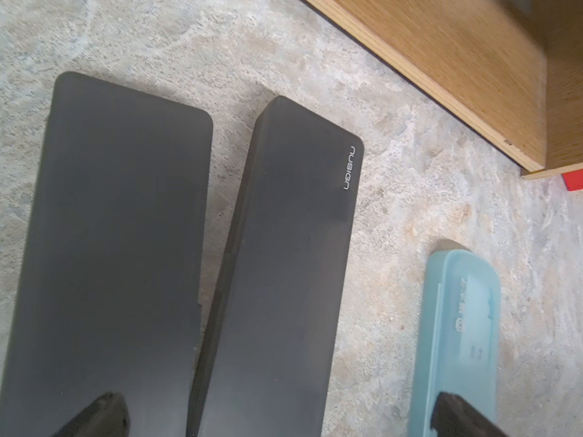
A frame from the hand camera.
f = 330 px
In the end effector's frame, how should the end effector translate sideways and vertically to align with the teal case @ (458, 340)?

12.9 centimetres right, 9.8 centimetres down

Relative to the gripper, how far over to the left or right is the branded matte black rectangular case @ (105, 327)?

7.2 centimetres left

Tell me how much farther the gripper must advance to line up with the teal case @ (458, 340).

about 11.6 centimetres

